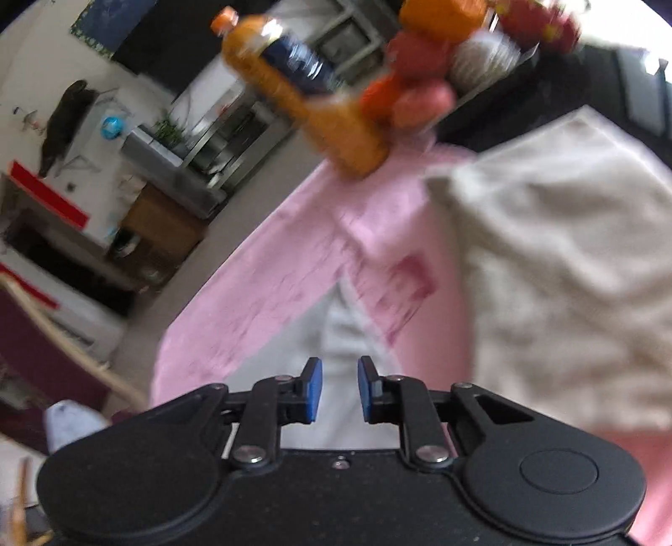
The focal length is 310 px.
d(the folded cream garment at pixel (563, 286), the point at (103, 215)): 118.5 inches
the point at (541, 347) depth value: 5.5 inches
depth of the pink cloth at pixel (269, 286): 16.0 inches
